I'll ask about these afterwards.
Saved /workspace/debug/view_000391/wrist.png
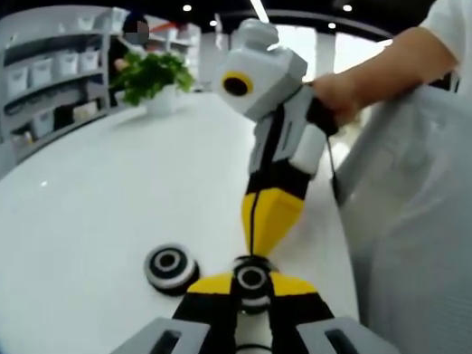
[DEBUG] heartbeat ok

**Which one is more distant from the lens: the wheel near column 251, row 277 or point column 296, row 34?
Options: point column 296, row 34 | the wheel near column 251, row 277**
point column 296, row 34

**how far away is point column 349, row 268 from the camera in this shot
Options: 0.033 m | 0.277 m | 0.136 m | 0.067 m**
0.136 m

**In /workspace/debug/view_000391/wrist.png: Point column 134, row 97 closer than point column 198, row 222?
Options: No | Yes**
No

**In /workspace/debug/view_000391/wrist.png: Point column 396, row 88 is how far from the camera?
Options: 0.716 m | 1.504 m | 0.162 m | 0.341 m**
0.162 m

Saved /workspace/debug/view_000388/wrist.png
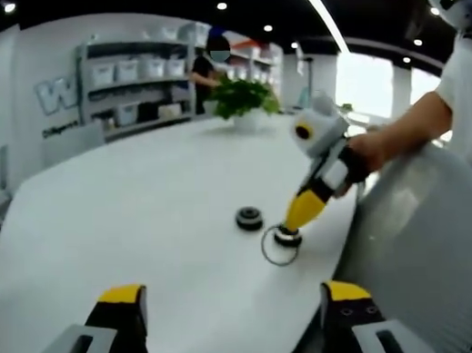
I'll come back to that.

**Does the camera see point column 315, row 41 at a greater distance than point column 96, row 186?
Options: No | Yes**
Yes

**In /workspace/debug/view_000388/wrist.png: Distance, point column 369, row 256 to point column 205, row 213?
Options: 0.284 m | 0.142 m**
0.284 m

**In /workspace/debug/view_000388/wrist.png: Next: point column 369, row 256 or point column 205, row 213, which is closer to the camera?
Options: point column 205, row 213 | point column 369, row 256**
point column 369, row 256

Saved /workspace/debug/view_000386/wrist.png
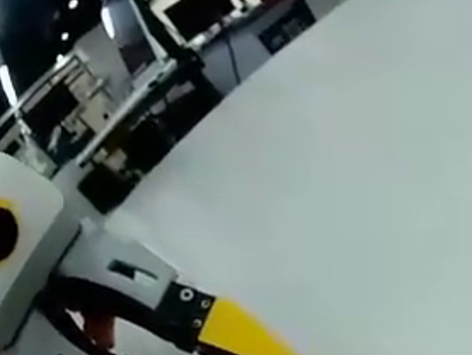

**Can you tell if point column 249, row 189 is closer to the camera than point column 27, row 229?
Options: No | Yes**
No

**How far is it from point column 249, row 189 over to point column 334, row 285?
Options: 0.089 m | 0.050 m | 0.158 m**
0.158 m

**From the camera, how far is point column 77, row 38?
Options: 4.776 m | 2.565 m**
4.776 m

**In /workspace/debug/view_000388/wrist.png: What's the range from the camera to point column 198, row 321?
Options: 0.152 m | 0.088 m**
0.152 m

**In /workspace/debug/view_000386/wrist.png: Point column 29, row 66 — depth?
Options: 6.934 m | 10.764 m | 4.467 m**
4.467 m

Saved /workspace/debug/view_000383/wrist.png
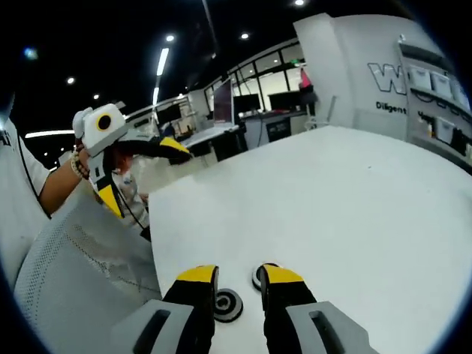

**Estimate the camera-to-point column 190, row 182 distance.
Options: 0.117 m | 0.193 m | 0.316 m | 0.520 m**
0.520 m

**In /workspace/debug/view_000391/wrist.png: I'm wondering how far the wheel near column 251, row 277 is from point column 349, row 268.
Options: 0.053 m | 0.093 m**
0.093 m

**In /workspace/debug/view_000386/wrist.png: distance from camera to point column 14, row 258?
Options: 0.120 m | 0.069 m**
0.120 m

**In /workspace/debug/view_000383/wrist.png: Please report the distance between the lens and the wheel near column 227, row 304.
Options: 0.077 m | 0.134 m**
0.134 m

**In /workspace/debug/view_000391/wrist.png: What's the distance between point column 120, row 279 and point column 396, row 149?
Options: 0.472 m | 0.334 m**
0.334 m

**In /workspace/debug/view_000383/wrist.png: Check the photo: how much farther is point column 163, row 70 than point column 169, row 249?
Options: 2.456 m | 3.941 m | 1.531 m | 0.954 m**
2.456 m

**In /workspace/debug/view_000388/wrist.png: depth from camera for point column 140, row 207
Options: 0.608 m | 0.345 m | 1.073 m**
0.345 m

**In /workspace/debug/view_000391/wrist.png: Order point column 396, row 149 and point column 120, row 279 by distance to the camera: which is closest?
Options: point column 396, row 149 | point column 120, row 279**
point column 120, row 279

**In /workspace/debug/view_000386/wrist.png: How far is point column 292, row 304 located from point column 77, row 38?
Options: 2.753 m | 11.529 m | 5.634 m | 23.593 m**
5.634 m

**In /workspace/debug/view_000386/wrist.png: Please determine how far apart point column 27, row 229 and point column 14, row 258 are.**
0.013 m

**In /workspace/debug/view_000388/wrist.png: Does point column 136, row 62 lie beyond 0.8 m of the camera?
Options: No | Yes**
Yes

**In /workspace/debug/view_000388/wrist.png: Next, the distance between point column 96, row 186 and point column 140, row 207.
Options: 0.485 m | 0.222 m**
0.222 m

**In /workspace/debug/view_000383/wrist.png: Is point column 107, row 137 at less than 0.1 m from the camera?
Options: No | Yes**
No

